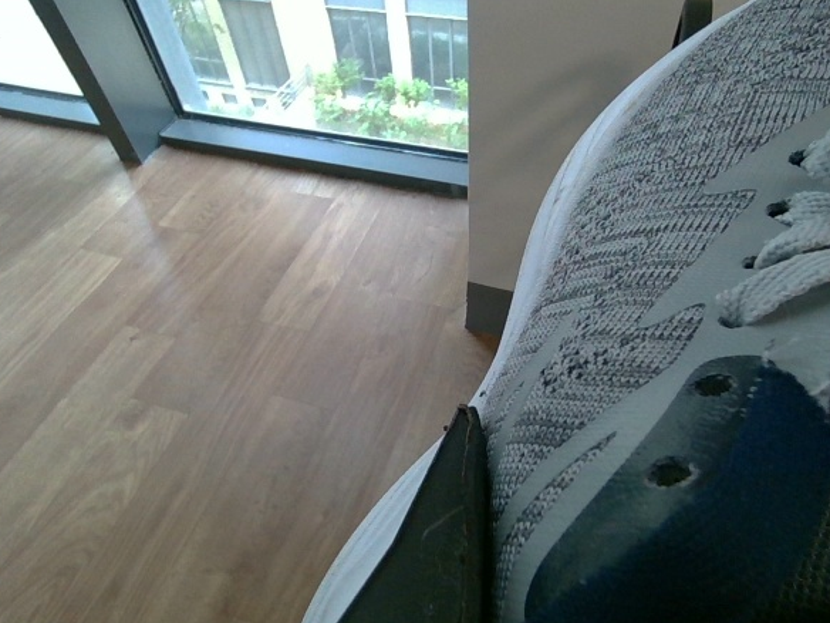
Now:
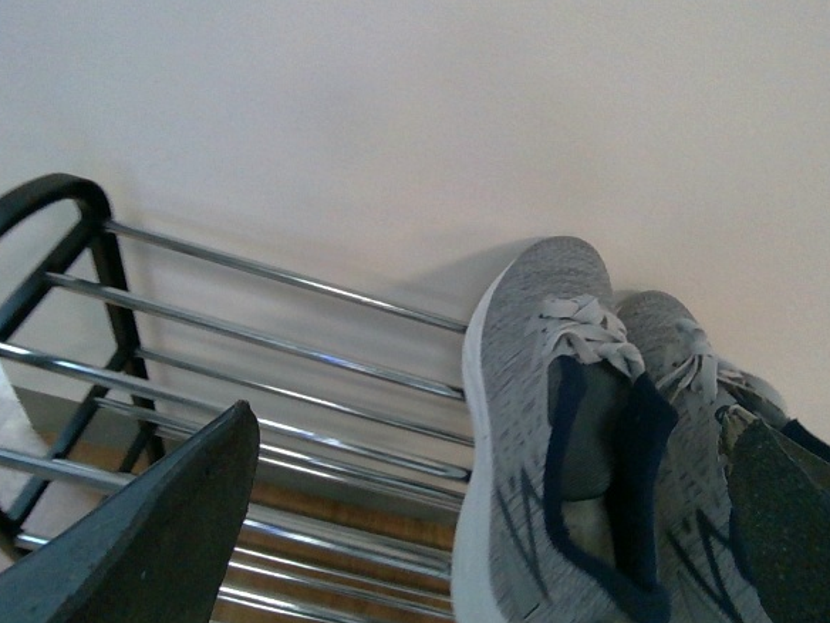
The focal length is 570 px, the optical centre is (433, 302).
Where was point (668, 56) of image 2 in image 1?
out of view
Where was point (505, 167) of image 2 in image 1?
out of view
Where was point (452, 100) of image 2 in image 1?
out of view
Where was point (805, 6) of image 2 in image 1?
out of view
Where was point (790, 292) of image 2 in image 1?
out of view
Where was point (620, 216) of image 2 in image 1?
out of view
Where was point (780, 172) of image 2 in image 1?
out of view
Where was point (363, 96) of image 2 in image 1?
out of view
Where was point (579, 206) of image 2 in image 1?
out of view
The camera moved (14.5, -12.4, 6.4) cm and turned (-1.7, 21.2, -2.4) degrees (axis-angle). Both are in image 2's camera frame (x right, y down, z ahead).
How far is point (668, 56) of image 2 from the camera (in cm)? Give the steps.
In image 1: out of view, so can't triangulate
Depth by eye ≈ 30.8 cm
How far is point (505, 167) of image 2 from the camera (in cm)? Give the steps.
In image 1: out of view, so can't triangulate
Depth by eye ≈ 36.3 cm
